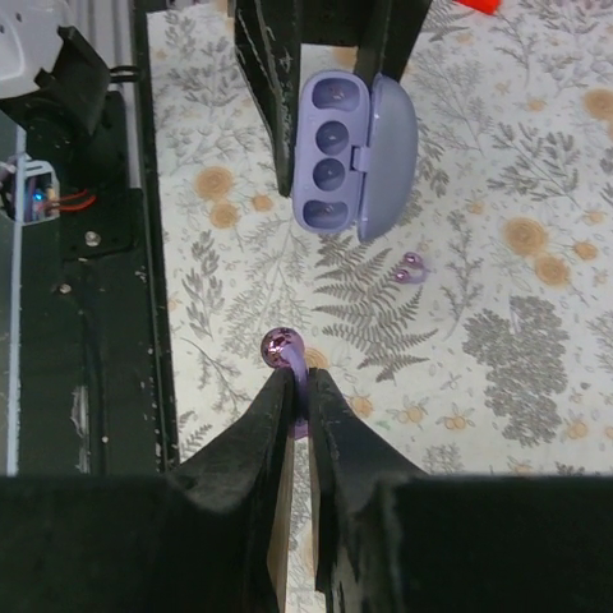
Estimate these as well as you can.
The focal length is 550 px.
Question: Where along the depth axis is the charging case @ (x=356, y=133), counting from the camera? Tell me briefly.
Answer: The depth at the charging case @ (x=356, y=133) is 8.5 inches.

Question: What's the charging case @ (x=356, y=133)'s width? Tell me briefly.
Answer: The charging case @ (x=356, y=133) measures 1.9 inches across.

